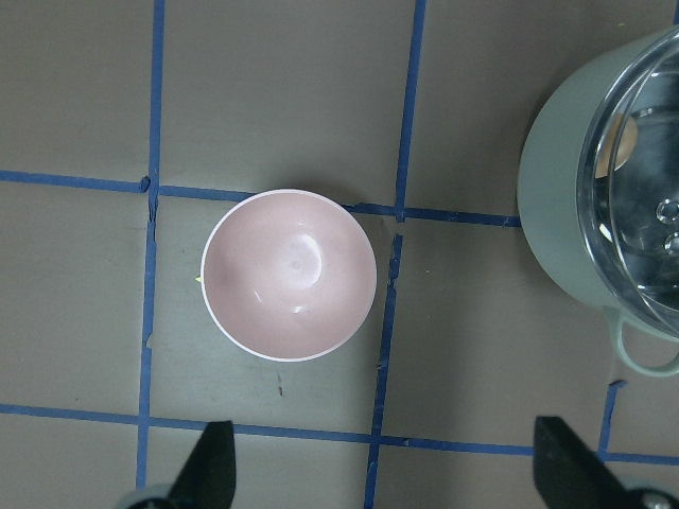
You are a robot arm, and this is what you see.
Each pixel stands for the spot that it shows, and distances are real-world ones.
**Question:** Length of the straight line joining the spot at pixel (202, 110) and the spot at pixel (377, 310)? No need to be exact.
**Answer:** Just about 256mm.

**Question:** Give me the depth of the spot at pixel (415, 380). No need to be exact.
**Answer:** Close to 504mm.

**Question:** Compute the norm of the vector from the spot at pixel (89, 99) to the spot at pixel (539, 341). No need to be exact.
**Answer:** It's about 498mm.

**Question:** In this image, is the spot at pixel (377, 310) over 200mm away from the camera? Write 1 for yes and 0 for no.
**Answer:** 1

